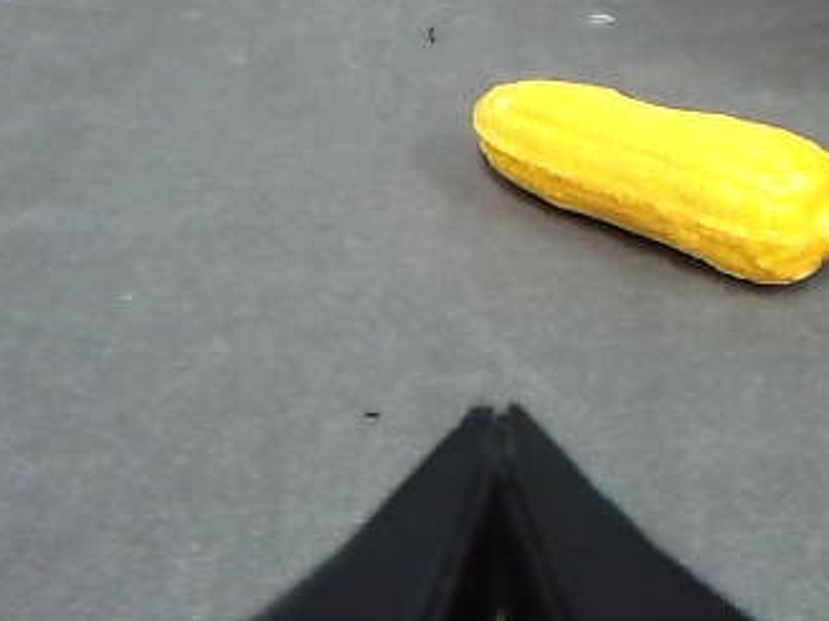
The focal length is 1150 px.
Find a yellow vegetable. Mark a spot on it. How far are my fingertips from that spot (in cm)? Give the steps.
Where the fingertips would meet: pixel (504, 488), depth ≈ 12.3 cm
Yellow vegetable: pixel (744, 196), depth ≈ 32.9 cm
Forward = object depth - fingertip depth = 32.9 - 12.3 = 20.6 cm
Right of the fingertips ≈ 7.0 cm
Down from the fingertips ≈ -3.4 cm
Straight-line distance = √(forward² + right² + down²) = √(20.6² + 7.0² + (-3.4)²) = 22.0 cm
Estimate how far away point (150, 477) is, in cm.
29.7
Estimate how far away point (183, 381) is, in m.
0.328
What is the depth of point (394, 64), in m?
0.496
